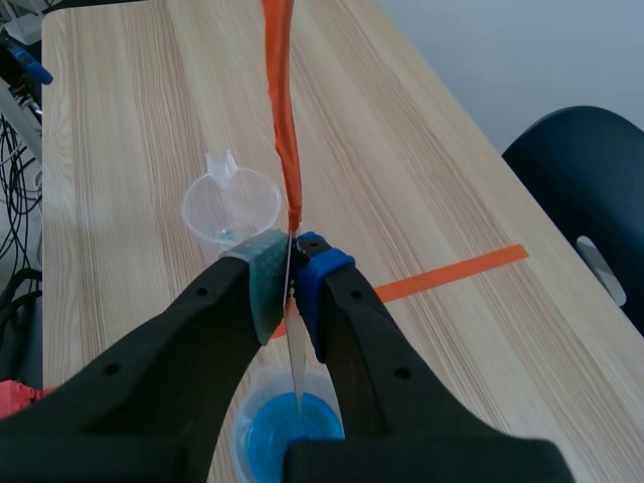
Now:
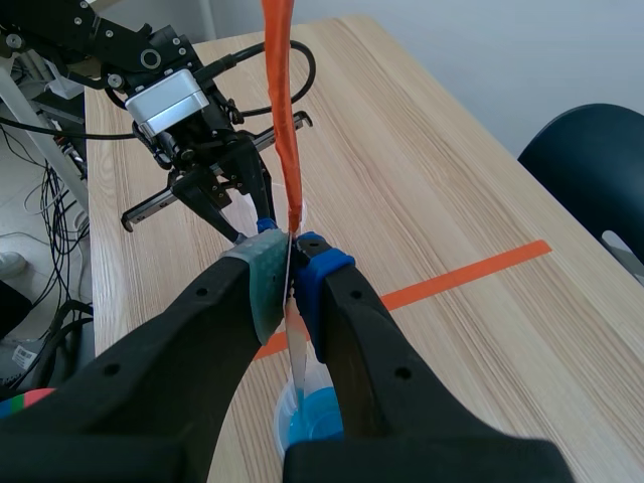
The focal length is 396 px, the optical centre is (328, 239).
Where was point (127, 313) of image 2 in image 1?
[80, 298]
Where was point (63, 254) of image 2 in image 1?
[21, 213]
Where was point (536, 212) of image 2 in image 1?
[517, 215]
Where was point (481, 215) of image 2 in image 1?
[461, 214]
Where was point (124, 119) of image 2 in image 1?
[86, 78]
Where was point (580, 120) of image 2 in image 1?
[569, 121]
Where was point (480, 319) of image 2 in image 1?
[451, 323]
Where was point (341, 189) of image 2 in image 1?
[319, 175]
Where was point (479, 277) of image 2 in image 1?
[454, 279]
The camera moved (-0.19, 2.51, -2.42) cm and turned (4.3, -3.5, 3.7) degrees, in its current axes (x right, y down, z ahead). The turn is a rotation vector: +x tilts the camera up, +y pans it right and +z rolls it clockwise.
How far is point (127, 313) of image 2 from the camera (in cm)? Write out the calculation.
Same point in image 1: (80, 298)
Lens distortion: small
Corrected for the turn = (80, 298) rotated by (-4.3, 3.5, -3.7) degrees = (114, 341)
Shift in y = 341 − 313 = 28 px
Pixels from centre = 341 − 239 = 102 px
Depth = (focal length × move down − pixels from centre × move ahead) ÷ shift = (396 × 2.51 − 102 × (-2.42)) ÷ 28 = (993.96 − (-246.84)) ÷ 28 = 1240.8 ÷ 28 = 44.3 cm
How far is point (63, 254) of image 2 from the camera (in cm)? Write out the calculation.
Same point in image 1: (21, 213)
Lens distortion: small
Corrected for the turn = (21, 213) rotated by (-4.3, 3.5, -3.7) degrees = (58, 261)
Shift in y = 261 − 254 = 7 px, too small to triangulate
Depth ≈ 127.4 cm
